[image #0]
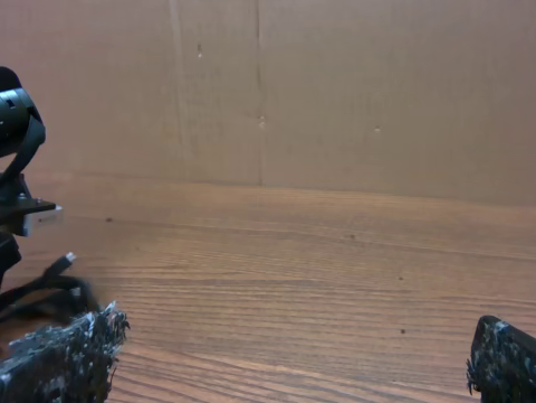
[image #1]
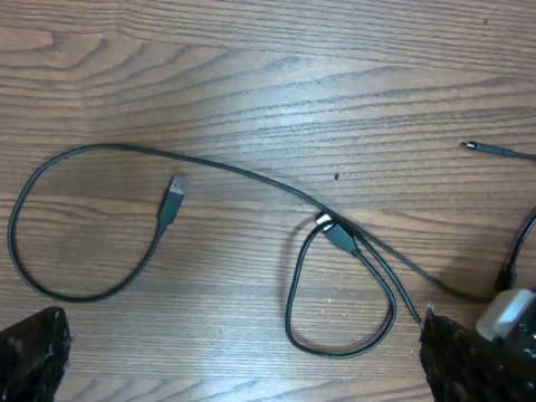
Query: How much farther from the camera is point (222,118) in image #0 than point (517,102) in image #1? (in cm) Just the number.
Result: 31.4
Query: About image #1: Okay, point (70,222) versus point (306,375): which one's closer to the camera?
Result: point (70,222)
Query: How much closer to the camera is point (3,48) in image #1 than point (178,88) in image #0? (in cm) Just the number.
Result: 37.4
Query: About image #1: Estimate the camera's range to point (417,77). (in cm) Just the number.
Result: 30.4
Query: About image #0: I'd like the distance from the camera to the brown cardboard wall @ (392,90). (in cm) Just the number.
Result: 54.7
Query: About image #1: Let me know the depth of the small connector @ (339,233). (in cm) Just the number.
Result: 31.3
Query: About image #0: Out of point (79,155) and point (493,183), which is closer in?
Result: point (493,183)
